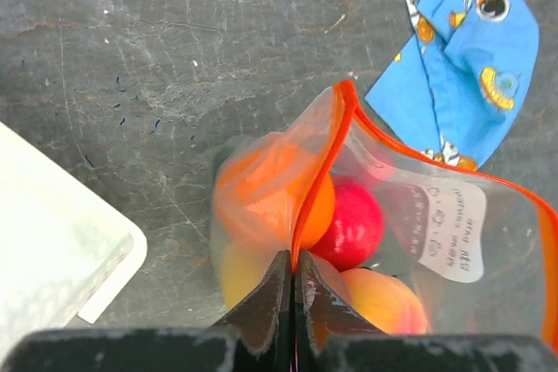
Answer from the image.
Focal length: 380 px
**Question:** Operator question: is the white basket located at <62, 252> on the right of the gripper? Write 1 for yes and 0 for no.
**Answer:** 0

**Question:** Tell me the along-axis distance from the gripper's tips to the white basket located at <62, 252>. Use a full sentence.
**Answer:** Projected onto the approach axis, the distance from the fingertips to the white basket located at <62, 252> comes to 8.7 cm.

